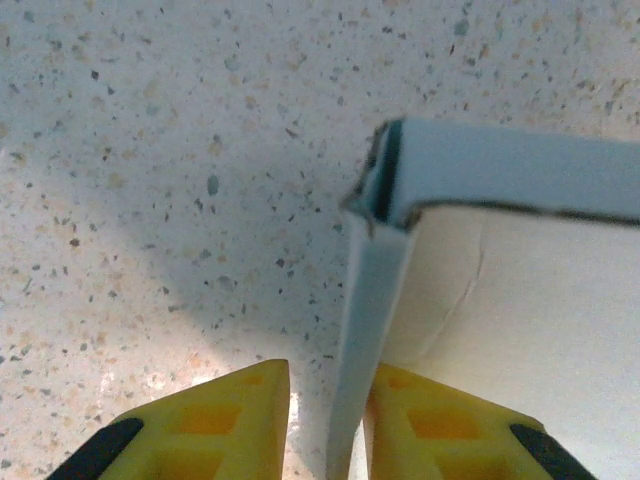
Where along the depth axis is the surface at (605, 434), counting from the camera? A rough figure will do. Approximately 129 millimeters.
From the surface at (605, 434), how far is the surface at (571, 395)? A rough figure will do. Approximately 21 millimeters.
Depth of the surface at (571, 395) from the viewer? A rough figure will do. Approximately 124 millimeters.
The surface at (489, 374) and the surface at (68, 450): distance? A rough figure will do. Approximately 130 millimeters.
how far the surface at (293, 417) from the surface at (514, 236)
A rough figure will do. Approximately 86 millimeters.
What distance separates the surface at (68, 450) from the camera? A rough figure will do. Approximately 115 millimeters.
